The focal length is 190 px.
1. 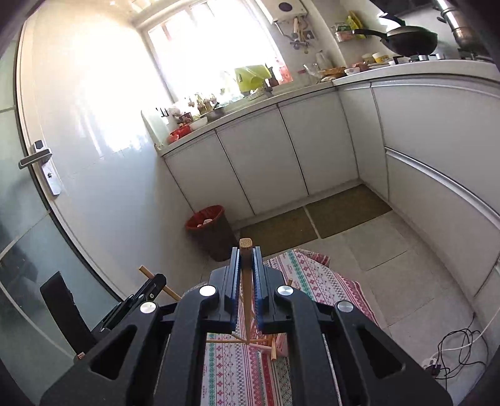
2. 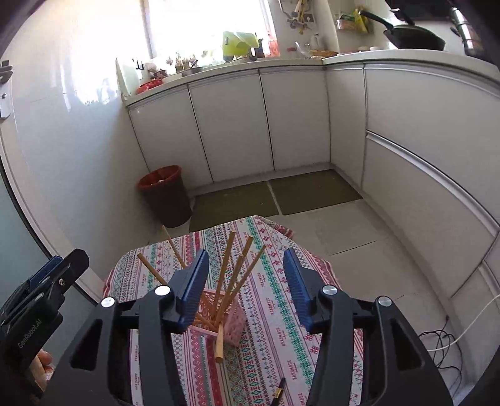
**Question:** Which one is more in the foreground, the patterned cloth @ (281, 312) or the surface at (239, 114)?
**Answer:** the patterned cloth @ (281, 312)

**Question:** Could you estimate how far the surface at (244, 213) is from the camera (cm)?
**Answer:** 104.5 cm

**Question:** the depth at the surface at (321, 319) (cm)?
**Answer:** 6.2 cm

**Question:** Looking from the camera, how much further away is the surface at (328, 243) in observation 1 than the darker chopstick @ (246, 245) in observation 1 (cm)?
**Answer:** 83.1 cm

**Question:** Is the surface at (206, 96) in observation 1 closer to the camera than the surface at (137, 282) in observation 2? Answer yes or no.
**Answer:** no

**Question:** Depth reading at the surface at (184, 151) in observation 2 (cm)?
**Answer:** 107.9 cm

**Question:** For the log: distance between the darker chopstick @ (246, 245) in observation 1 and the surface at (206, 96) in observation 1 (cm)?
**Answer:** 173.3 cm

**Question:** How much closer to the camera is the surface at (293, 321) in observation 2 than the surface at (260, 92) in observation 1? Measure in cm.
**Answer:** 102.1 cm

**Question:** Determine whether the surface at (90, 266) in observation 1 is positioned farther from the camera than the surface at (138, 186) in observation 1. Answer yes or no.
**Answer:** no

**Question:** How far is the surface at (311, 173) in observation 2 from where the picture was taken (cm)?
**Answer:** 125.7 cm

